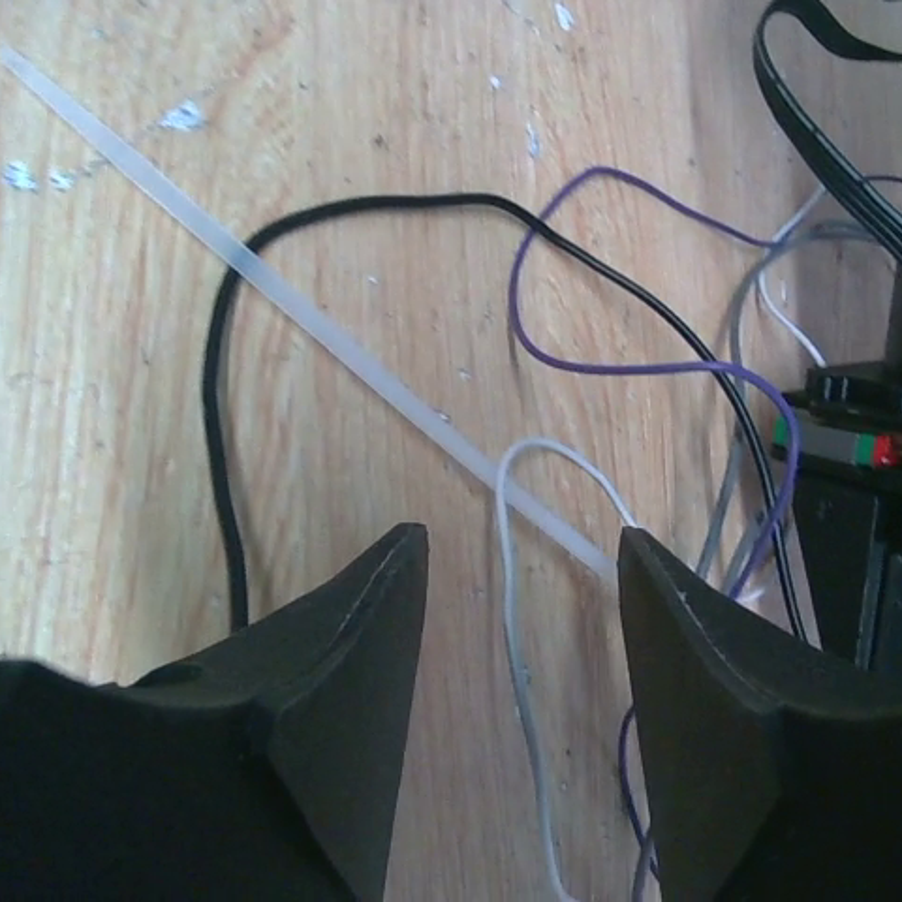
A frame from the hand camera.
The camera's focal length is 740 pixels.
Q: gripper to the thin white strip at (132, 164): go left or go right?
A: Left
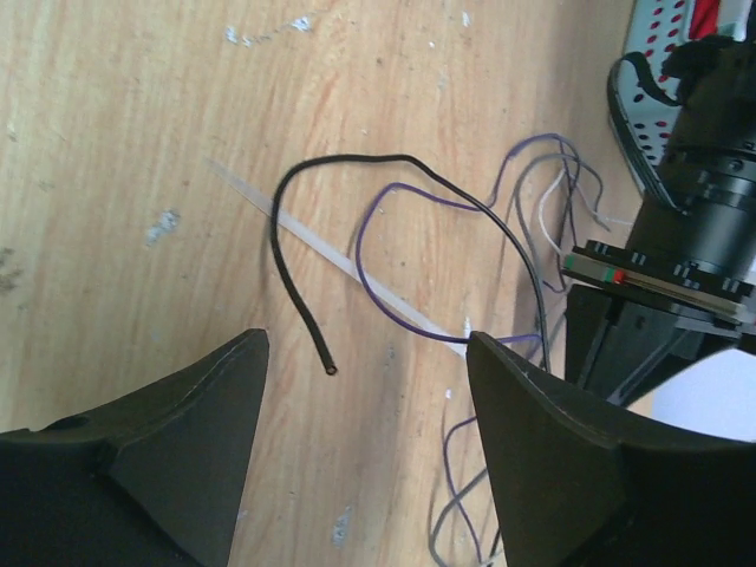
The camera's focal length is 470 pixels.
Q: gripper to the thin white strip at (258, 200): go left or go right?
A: Left
